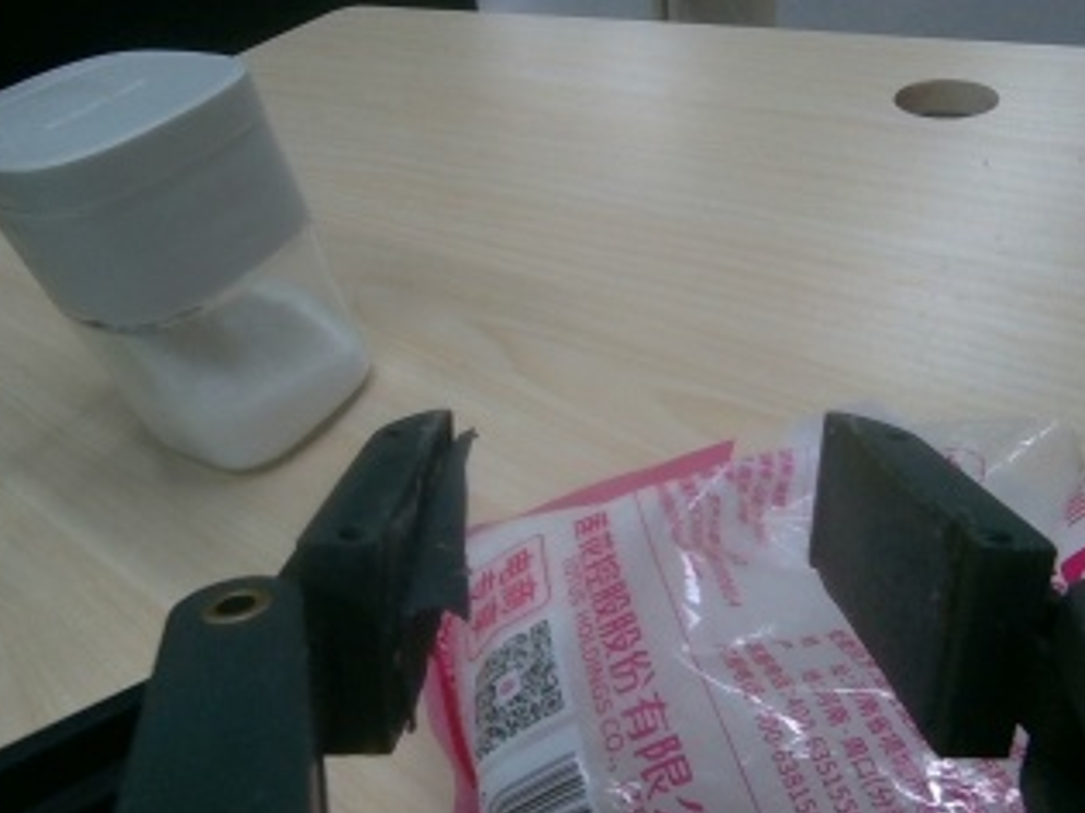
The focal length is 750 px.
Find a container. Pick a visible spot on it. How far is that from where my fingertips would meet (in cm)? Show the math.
Where the fingertips would meet: at (626, 457), depth ≈ 11.2 cm
Container: at (118, 163), depth ≈ 18.8 cm
Forward = object depth - fingertip depth = 18.8 - 11.2 = 7.6 cm
Right of the fingertips ≈ -12.2 cm
Down from the fingertips ≈ -7.0 cm
Total distance = sqrt(forward^2 + right^2 + down^2) = sqrt(7.6^2 + (-12.2)^2 + (-7.0)^2) = 16.0 cm
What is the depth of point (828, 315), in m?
0.279
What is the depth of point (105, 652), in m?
0.217
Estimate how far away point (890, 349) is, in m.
0.261
